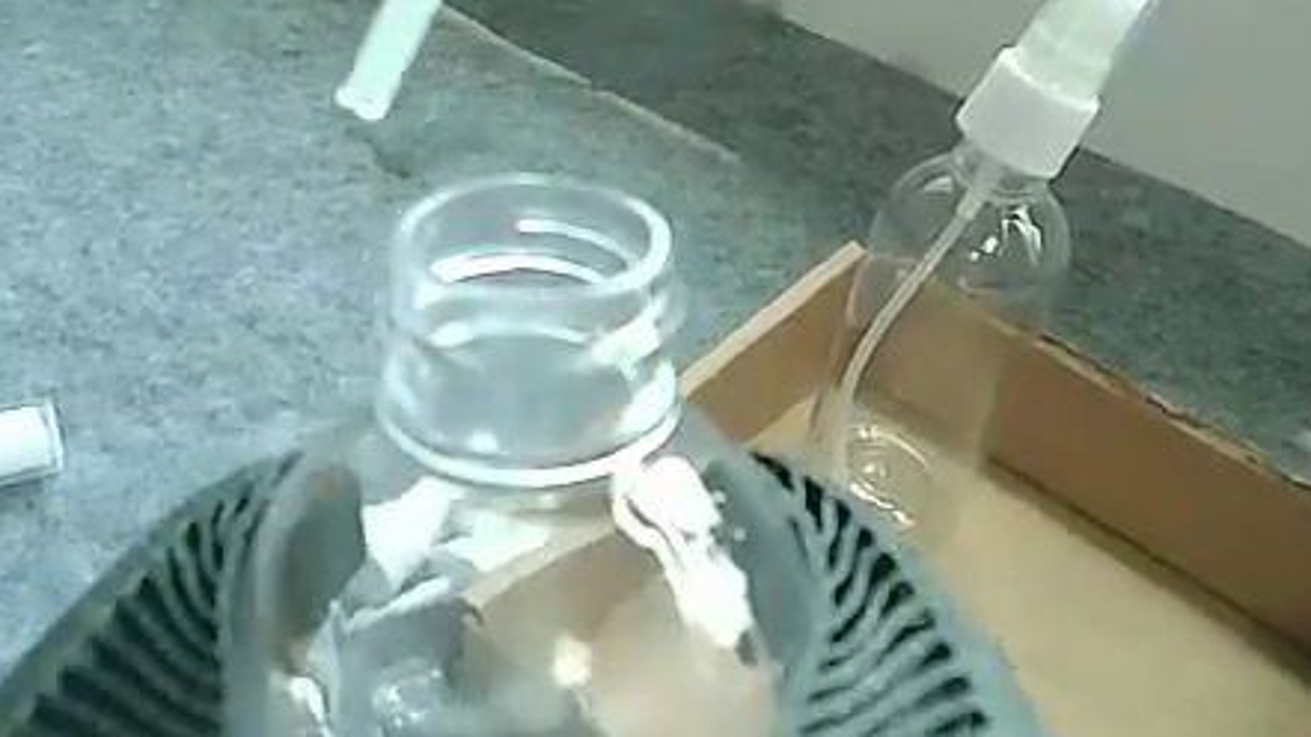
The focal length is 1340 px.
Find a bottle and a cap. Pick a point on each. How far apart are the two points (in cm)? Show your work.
Bottle: pixel (970, 242), depth ≈ 28.0 cm
Cap: pixel (1030, 111), depth ≈ 26.0 cm
Difference across the image ≈ 2.6 cm
Depth difference = 28.0 - 26.0 = 2.0 cm
Straight-line distance = √(difference across the image² + depth difference²) = √(2.6² + 2.0²) = 3.3 cm
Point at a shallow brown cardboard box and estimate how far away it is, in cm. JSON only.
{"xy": [1229, 646], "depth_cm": 31.3}
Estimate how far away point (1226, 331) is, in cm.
40.9
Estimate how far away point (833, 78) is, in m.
0.50
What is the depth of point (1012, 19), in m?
0.48
